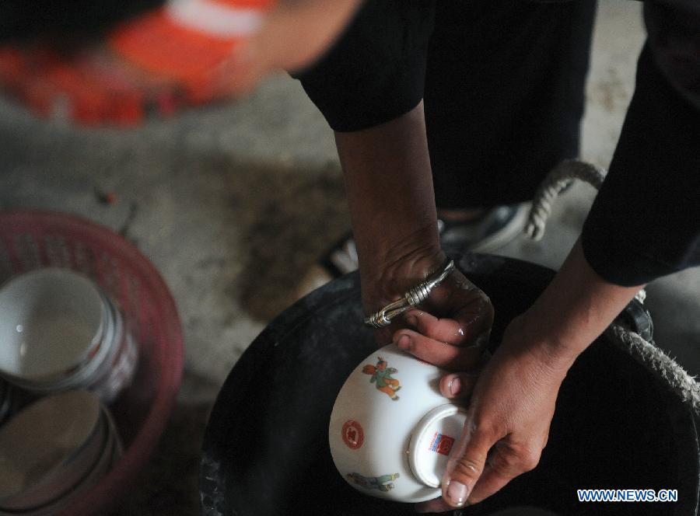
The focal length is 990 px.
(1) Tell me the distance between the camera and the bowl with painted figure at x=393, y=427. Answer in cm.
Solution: 65.0 cm
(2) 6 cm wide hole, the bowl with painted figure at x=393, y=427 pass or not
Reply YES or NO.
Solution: NO
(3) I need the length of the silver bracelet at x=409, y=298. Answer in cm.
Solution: 7.2 cm
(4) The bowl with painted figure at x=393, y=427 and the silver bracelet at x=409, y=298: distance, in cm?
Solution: 9.6 cm
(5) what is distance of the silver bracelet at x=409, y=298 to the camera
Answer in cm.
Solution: 69.6 cm
